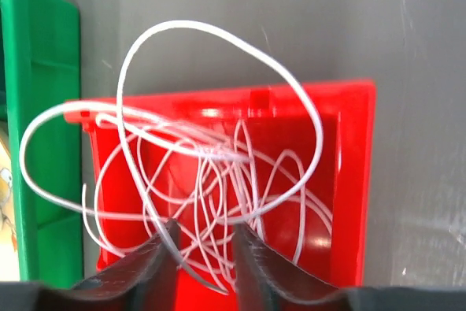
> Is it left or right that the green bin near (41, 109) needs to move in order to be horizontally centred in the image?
right
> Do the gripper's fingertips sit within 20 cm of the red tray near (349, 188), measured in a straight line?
Yes
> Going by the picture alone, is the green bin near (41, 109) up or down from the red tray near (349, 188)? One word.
up
